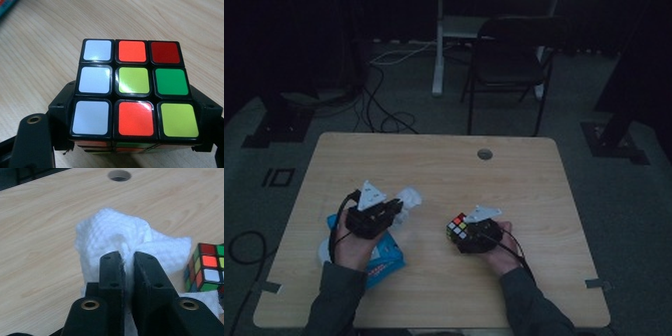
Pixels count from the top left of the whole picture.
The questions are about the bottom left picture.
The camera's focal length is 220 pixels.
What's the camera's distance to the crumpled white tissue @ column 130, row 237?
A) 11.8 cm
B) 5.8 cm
A) 11.8 cm

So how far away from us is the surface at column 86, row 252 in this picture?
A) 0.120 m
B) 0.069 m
A) 0.120 m

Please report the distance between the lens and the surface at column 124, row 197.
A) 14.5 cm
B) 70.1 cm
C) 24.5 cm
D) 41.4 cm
D) 41.4 cm

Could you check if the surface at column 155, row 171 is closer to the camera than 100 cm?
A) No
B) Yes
B) Yes

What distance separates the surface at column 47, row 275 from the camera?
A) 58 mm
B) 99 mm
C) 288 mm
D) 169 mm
C) 288 mm

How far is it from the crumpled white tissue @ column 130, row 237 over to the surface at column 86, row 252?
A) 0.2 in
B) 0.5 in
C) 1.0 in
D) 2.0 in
C) 1.0 in

